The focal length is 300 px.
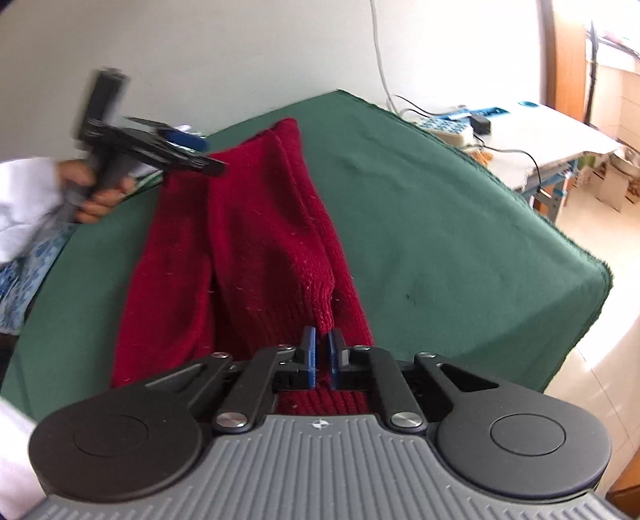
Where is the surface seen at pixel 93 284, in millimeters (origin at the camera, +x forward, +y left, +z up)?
(310, 309, -26)

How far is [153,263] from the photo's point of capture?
0.271 metres

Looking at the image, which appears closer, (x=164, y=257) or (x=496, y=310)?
(x=496, y=310)

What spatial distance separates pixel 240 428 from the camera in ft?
0.183

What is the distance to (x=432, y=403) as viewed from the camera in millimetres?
73

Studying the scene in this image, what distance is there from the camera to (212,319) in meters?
0.210

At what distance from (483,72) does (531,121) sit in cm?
23.6

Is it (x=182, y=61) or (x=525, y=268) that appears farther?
(x=182, y=61)

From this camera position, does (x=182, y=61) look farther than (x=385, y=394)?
Yes

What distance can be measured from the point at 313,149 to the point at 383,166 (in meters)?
0.137

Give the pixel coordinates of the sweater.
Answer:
[248, 223]

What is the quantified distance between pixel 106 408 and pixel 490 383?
0.103 meters

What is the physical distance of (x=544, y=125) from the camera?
2.058ft

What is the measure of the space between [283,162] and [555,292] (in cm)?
30.9

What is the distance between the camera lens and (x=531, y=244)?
21.3 centimetres

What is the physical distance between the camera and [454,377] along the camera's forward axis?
81 millimetres

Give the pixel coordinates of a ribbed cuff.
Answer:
(315, 296)

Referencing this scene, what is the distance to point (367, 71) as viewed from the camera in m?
0.696

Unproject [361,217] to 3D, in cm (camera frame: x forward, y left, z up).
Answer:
(29.2, -3.6, 4.7)
